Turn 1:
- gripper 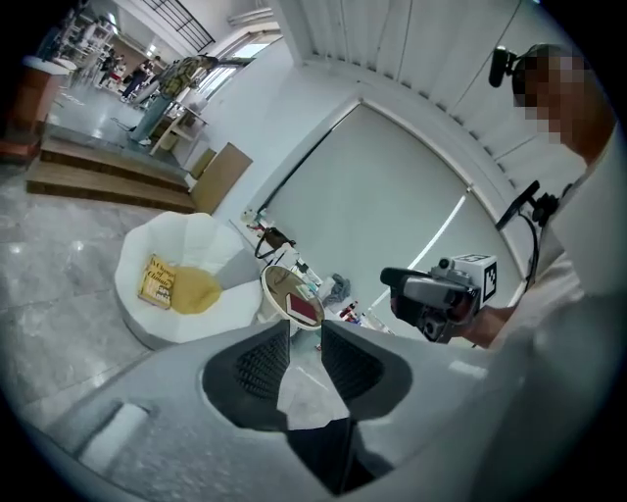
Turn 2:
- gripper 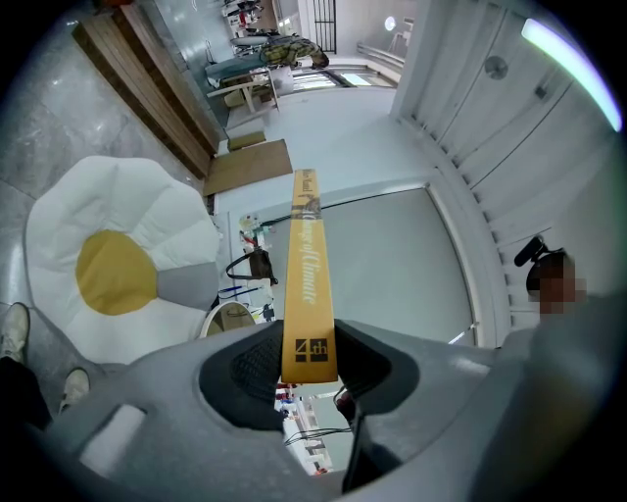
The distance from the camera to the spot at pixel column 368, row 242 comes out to 1.43 metres.
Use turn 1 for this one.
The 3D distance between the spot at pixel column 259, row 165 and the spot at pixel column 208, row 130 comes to 1.46 metres.
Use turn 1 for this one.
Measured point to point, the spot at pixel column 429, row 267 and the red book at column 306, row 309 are 1.38 metres apart.
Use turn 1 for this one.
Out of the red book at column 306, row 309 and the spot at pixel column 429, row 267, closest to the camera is the red book at column 306, row 309.
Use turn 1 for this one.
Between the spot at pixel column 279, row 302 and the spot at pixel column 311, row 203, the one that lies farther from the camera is the spot at pixel column 311, row 203.
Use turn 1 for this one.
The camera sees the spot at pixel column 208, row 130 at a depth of 1.72 metres.
